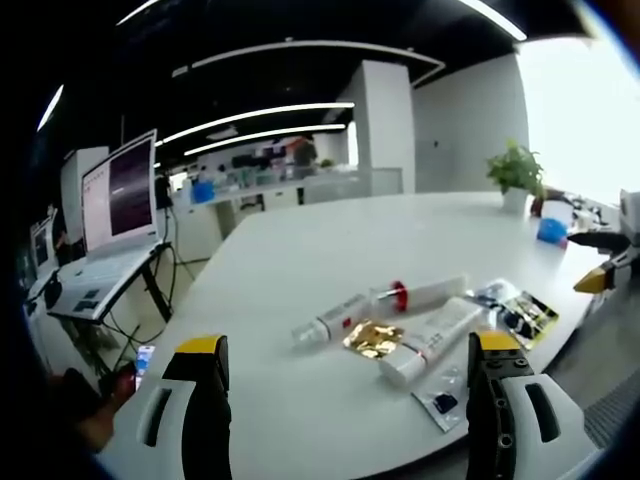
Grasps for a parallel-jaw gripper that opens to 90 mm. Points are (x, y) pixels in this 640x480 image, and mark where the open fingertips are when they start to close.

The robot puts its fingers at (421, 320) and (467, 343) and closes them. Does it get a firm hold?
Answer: Yes

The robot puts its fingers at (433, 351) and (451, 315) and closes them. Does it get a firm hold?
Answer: No

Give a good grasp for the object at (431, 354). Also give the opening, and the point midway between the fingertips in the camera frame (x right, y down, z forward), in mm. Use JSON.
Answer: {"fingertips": [[420, 322], [463, 345]], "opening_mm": 71, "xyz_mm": [133, 116, 241]}

